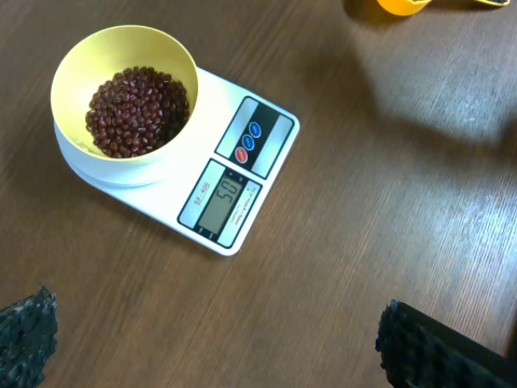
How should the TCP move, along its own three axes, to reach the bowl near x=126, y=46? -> 8.5 centimeters left, then 5.4 centimeters up, then 26.2 centimeters forward
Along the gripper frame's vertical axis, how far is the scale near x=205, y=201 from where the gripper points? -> 7.4 centimeters down
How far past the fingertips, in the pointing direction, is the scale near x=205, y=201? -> about 21.5 centimeters
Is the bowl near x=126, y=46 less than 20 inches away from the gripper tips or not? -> yes
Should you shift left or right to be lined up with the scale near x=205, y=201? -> left
